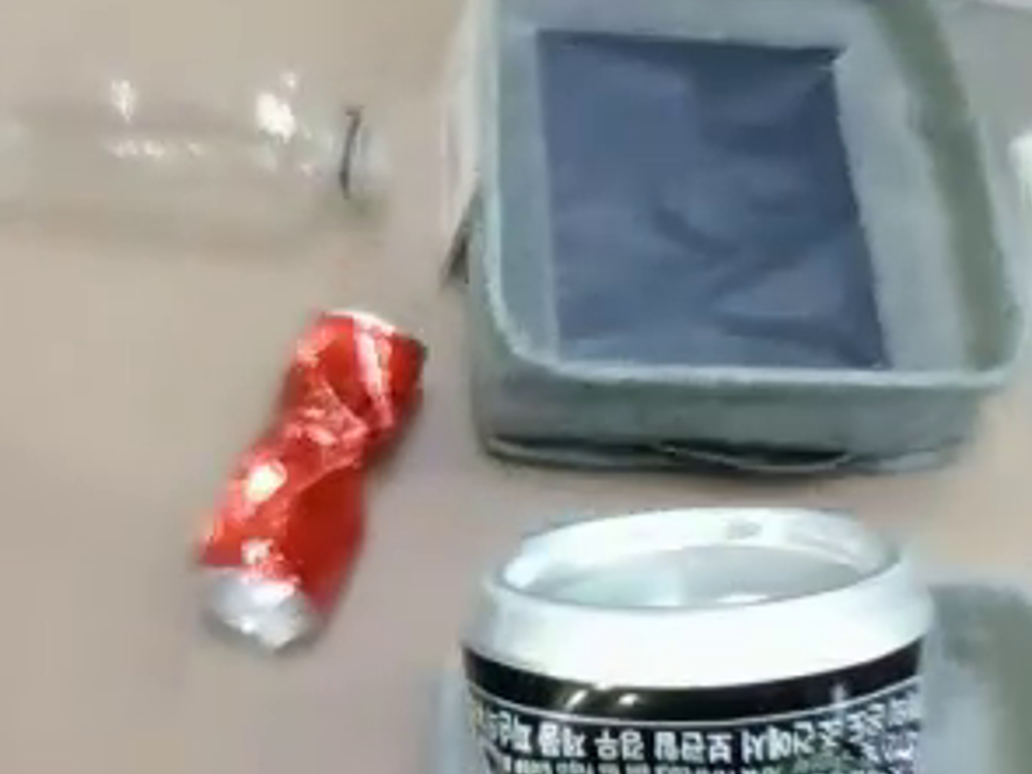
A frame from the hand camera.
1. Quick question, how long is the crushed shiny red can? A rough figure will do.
5 inches.
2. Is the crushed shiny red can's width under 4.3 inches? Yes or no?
Yes.
